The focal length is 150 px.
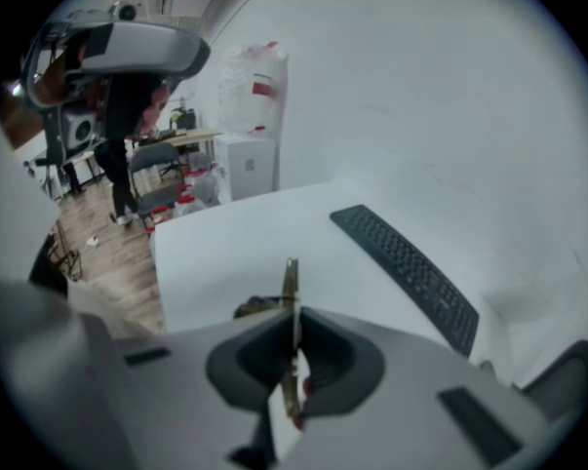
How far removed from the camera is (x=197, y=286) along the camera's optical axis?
195mm

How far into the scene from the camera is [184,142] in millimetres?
1229

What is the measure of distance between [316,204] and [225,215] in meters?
0.247

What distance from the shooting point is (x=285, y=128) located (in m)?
0.692

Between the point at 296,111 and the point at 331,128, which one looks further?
the point at 296,111

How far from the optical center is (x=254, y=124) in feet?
2.280

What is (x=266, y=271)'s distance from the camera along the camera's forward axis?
23.7 centimetres

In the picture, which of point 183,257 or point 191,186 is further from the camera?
point 191,186

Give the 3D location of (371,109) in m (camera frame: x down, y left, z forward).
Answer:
(-0.410, -0.246, 0.356)

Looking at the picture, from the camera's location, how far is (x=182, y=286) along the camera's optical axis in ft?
0.619

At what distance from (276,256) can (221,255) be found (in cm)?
9.7

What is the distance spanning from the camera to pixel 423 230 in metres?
0.367

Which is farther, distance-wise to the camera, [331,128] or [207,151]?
[207,151]

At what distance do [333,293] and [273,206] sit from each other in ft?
0.846

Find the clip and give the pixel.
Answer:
(293, 283)

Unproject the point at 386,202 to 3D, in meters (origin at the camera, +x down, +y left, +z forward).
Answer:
(-0.113, -0.315, 0.443)

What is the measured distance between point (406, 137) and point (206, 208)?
1155mm

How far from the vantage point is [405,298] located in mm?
225
